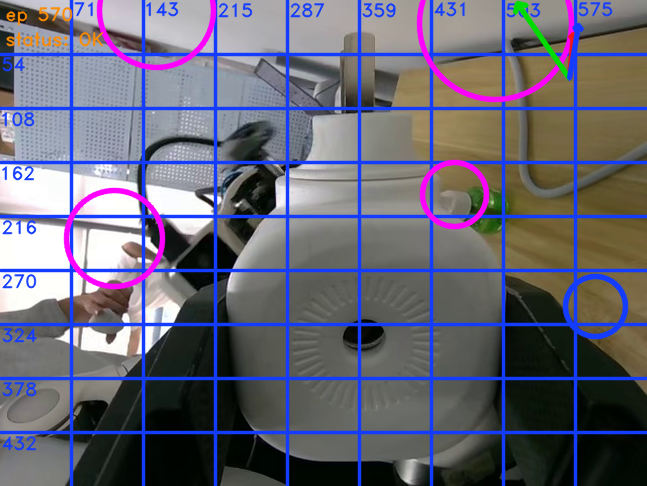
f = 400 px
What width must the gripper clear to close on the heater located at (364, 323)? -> Around 0.054 m across.
